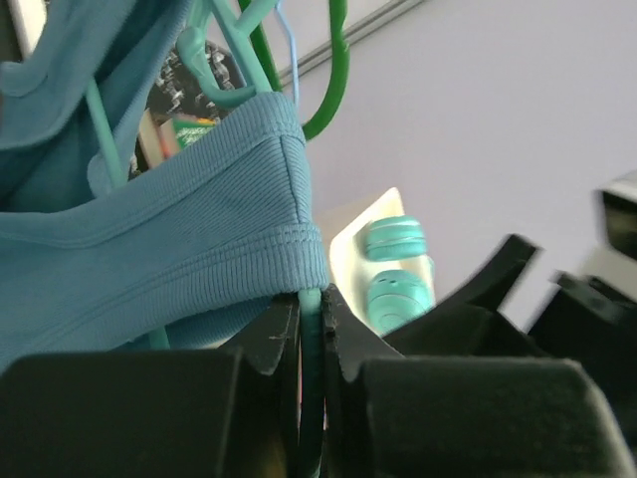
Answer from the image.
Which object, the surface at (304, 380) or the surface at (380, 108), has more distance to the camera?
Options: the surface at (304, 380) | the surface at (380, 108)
the surface at (380, 108)
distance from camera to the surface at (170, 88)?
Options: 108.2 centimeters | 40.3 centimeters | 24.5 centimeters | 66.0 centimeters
66.0 centimeters
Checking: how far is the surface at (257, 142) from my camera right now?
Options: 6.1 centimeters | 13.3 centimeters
13.3 centimeters
